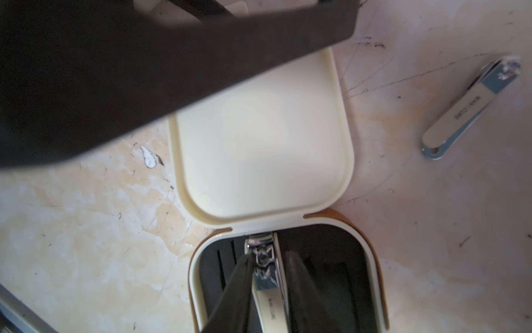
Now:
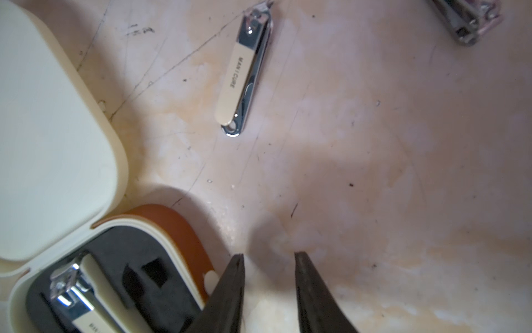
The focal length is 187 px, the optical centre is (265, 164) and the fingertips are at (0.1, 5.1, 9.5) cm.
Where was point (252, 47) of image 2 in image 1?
[495, 91]
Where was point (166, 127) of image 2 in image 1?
[366, 132]
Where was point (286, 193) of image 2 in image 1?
[461, 224]
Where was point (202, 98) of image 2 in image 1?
[409, 117]
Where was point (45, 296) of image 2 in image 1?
[220, 254]
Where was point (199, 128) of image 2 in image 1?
[397, 141]
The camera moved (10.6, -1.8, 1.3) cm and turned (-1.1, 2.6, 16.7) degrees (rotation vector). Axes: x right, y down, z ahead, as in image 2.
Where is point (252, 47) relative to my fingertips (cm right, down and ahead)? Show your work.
In image 1: (495, 91)
Lens distortion: small
Corrected for the turn = (495, 91) rotated by (1.1, -2.6, -16.7) degrees = (448, 31)
Shift in x = 448 - 252 = 196 px
Pixels from centre = 448 - 265 = 183 px
Depth = (focal length * move right - pixels from centre * move ahead) / shift = (187 * 10.6 - 183 * 1.3) / 196 = (1982.2 - 237.9) / 196 = 1744.3 / 196 = 8.9 cm
Right of the camera: about -0.6 cm
Down from the camera: about -5.2 cm
From the fingertips = (right, down, depth) - fingertips = (-0.6, -5.2, 8.9) - (0.1, 5.1, 9.5) = (-0.7, -10.3, -0.6) cm
Would closing now pinch that exact spot? no
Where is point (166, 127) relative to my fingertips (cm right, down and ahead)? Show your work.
In image 1: (366, 132)
Lens distortion: small
Corrected for the turn = (366, 132) rotated by (1.1, -2.6, -16.7) degrees = (342, 103)
Shift in x = 342 - 166 = 176 px
Pixels from centre = 342 - 265 = 77 px
Depth = (focal length * move right - pixels from centre * move ahead) / shift = (187 * 10.6 - 77 * 1.3) / 176 = (1982.2 - 100.1) / 176 = 1882.1 / 176 = 10.7 cm
Right of the camera = (x - centre x) * depth / focal length = (166 - 265) * 10.7 / 187 = -5.7 cm
Down from the camera = (y - centre y) * depth / focal length = (127 - 164) * 10.7 / 187 = -2.1 cm
From the fingertips = (right, down, depth) - fingertips = (-5.7, -2.1, 10.7) - (0.1, 5.1, 9.5) = (-5.8, -7.2, 1.2) cm
Would closing now pinch that exact spot? no
